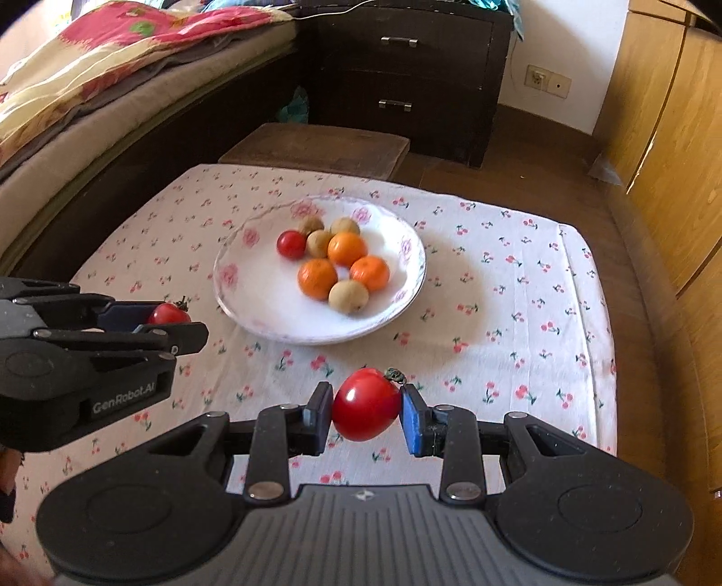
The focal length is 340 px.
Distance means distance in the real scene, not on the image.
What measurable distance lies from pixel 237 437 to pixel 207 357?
7.71 inches

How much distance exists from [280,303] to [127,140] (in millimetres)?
396

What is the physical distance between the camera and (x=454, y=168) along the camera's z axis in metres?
0.904

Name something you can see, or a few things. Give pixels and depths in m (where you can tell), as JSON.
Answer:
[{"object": "low wooden stool", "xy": [316, 149], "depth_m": 0.469}, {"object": "bed", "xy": [113, 77]}, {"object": "table", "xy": [519, 289], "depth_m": 0.303}, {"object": "dark drawer chest", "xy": [406, 72], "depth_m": 0.724}, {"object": "white flowered plate", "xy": [253, 316], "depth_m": 0.262}]

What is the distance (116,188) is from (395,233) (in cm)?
40.4

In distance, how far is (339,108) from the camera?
854mm

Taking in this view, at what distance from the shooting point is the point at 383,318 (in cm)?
24.2

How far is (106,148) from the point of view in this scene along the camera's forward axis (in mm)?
329

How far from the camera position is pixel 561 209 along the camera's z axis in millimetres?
835

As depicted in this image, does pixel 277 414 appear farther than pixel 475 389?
No

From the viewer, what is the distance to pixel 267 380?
24.7 cm

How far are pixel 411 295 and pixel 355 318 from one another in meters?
0.049

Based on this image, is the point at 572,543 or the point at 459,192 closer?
the point at 572,543

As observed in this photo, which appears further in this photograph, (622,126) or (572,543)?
(622,126)

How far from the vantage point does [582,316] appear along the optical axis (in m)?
0.280

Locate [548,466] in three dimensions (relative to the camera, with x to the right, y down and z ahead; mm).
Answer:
(39, 33, 59)

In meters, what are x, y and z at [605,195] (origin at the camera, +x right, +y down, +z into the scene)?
(0.825, -0.403, 0.878)

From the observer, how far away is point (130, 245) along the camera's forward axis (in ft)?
1.088
